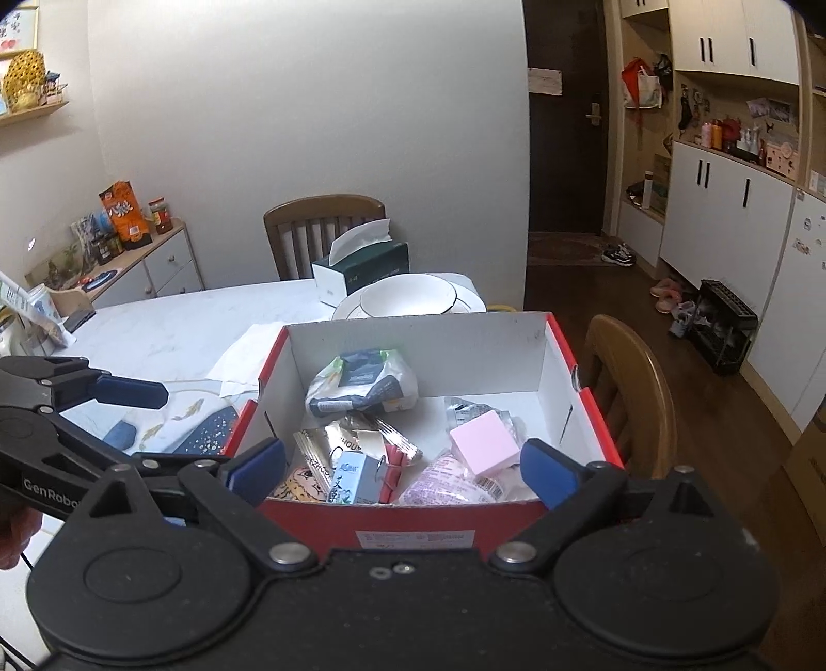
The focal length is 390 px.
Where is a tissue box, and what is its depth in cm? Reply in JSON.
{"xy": [377, 261], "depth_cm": 60.8}
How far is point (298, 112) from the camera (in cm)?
104.8
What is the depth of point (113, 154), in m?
1.039
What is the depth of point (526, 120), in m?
1.057
